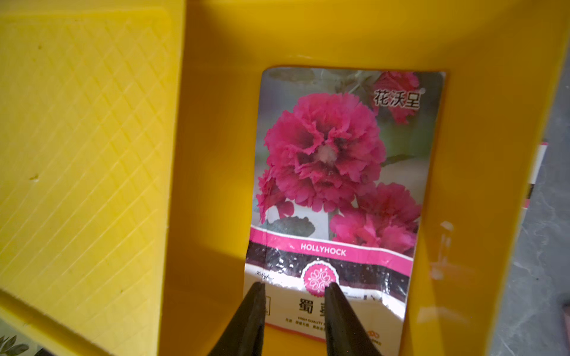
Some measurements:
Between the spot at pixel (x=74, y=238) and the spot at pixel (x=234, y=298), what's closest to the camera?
The spot at pixel (x=74, y=238)
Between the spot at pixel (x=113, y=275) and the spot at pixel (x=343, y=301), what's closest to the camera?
The spot at pixel (x=343, y=301)
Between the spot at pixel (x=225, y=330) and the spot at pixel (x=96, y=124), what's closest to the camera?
The spot at pixel (x=225, y=330)
